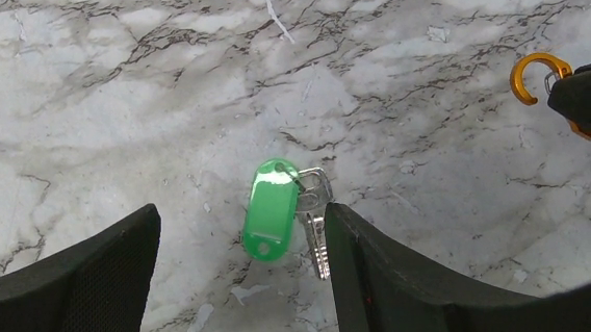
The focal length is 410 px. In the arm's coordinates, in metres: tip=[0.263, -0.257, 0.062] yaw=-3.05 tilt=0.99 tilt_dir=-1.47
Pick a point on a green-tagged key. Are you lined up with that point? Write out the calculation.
Green-tagged key: pixel (273, 203)
Where the gripper would land if it went straight down: (248, 212)
Gap right in the image ≈ 0.011 m
Gap up in the image ≈ 0.004 m
Image right, in the arm's axes = (cos(yaw), sin(yaw)) = (cos(-3.05), sin(-3.05)) = (-0.996, -0.091)
Image up, in the arm's axes = (-sin(yaw), cos(yaw)) = (0.091, -0.996)
Move = gap right * image right + gap up * image up = 0.011 * (-0.996, -0.091) + 0.004 * (0.091, -0.996) = (-0.011, -0.005) m
New position = tip + move = (0.263, -0.257) + (-0.011, -0.005) = (0.252, -0.262) m
Length of the move = sqrt((-0.011)^2 + (-0.005)^2) = 0.012 m
Lined up (within 0.02 m)? 0.012 < 0.02, so yes
